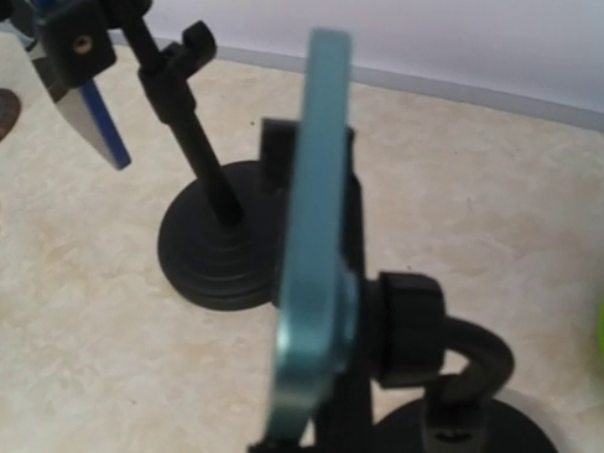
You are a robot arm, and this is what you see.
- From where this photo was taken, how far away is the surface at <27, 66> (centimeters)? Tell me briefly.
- The surface at <27, 66> is at a depth of 60.9 cm.
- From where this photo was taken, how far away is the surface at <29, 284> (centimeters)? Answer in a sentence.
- The surface at <29, 284> appears at a camera distance of 43.7 cm.
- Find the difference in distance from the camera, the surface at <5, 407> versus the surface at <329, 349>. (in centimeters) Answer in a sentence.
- The surface at <5, 407> sits deeper in the scene than the surface at <329, 349>, by 29.2 cm.
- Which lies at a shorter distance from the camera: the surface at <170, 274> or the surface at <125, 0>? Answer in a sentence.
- Measured from the camera, the closer of the surface at <170, 274> and the surface at <125, 0> is the surface at <125, 0>.
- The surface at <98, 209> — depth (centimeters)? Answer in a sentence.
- The surface at <98, 209> lies at roughly 46.4 cm from the camera.
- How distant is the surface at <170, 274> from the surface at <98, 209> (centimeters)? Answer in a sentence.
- The distance separating the surface at <98, 209> and the surface at <170, 274> is roughly 10.2 cm.
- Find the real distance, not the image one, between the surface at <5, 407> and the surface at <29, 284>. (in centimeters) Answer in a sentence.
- The straight-line distance between the surface at <5, 407> and the surface at <29, 284> is 9.5 cm.
